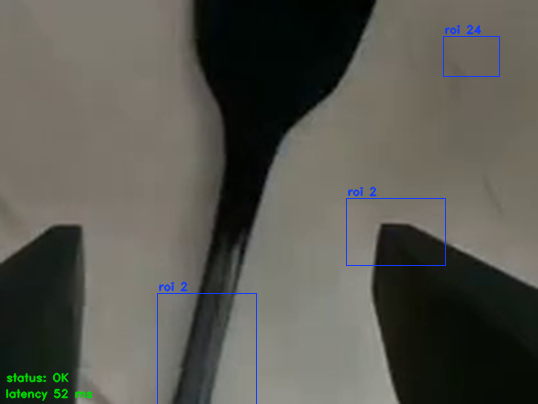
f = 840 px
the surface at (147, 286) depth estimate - 124 mm
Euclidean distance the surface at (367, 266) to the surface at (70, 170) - 44 mm
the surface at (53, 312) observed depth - 82 mm
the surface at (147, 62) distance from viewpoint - 112 mm
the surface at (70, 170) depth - 117 mm
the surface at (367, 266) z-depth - 122 mm
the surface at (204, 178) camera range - 118 mm
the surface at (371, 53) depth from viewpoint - 111 mm
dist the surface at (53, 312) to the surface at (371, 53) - 55 mm
